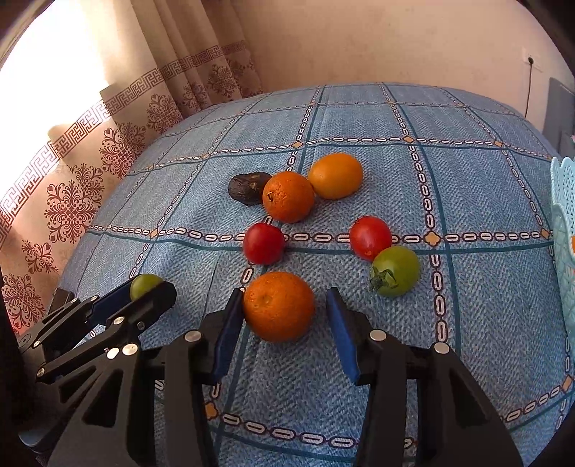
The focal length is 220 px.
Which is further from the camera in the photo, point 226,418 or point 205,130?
point 205,130

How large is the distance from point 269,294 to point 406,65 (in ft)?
3.679

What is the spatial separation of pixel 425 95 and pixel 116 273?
0.519 metres

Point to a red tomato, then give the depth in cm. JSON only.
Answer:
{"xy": [370, 237], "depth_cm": 12.1}

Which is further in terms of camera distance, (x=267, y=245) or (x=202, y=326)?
(x=267, y=245)

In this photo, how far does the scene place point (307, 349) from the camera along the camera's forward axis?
110mm

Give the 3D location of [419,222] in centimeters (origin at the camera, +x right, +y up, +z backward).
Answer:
(9.5, 1.0, -13.7)

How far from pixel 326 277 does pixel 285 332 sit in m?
0.048

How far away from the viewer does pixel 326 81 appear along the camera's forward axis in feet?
2.803

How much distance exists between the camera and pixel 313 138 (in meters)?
0.233

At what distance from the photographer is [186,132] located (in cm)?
36.3

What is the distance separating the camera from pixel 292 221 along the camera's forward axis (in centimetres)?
15.8

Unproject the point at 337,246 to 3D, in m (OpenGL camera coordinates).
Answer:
(0.035, -0.006, -0.146)

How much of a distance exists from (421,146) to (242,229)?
0.196 metres

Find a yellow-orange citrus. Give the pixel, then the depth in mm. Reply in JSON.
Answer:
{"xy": [335, 175], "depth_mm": 153}

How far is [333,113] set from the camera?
26.2 centimetres

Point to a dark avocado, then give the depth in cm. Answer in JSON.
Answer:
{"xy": [249, 187], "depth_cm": 17.0}

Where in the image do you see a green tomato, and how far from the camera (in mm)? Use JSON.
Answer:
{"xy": [394, 271], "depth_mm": 100}

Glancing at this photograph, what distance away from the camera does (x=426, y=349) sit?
65 mm

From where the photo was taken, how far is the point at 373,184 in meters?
0.170

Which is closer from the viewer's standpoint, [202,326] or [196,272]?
[202,326]
